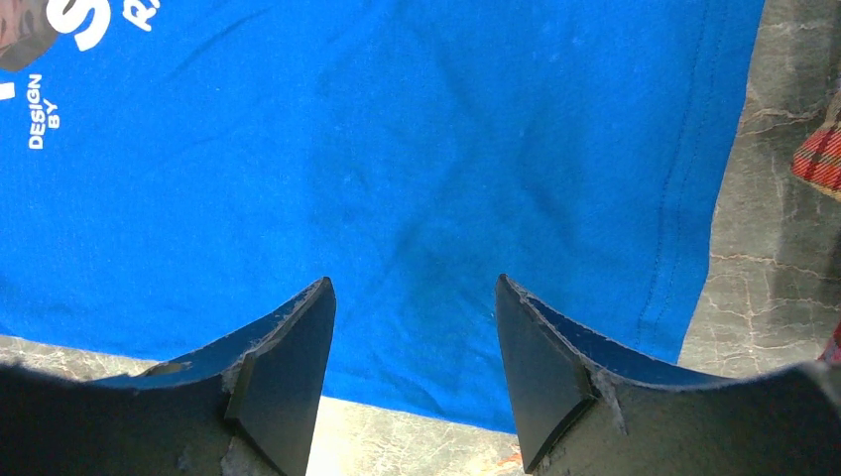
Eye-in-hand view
Q1. With the camera turning rightward, would whatever is at the centre of the current view leave the shot earlier or later than the plaid cloth at pixel (815, 168)?
A1. earlier

Q2. Would tapping the plaid cloth at pixel (815, 168) from the left move it closer to the middle of the image?
A2. no

